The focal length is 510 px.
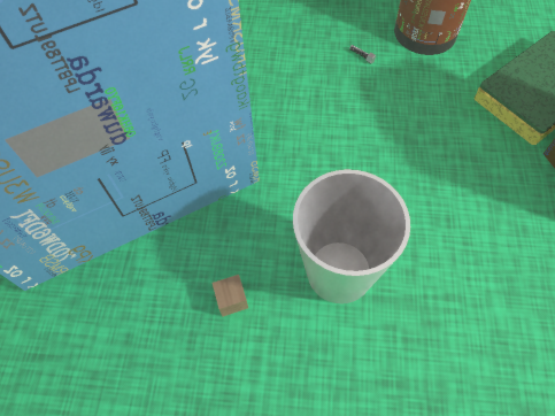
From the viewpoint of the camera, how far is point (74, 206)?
35.6cm

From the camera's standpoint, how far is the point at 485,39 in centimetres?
52.8

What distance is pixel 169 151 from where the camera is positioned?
357mm

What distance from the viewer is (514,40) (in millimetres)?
526

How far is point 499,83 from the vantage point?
1.537ft
